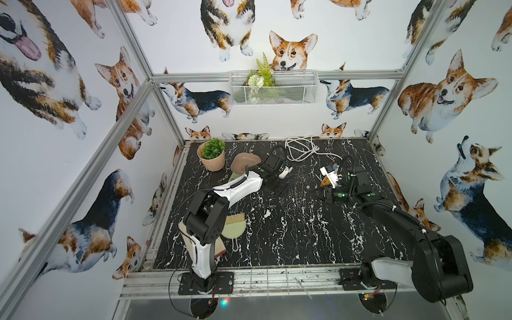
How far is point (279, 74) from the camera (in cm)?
93.5
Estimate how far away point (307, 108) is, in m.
1.122
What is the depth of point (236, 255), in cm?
82.3
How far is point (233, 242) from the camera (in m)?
0.849
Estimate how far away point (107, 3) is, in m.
0.701
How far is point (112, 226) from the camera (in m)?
0.700
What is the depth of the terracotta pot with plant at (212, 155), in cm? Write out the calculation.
Physical size ≈ 13.5 cm
Endpoints: (200, 161), (225, 149)
Size in the image = √((225 - 200)² + (161 - 149)²) = 28 px
Focal length ≈ 200 px
Depth = focal length × physical size / size in the image = 200 × 13.5 / 28 = 96.4 cm
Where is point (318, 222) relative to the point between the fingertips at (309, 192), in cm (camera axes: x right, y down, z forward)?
5.9, 15.1, 8.7
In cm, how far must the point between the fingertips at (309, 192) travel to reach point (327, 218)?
20.1
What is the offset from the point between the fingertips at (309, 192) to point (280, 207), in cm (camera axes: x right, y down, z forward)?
-11.1, 9.7, 13.8
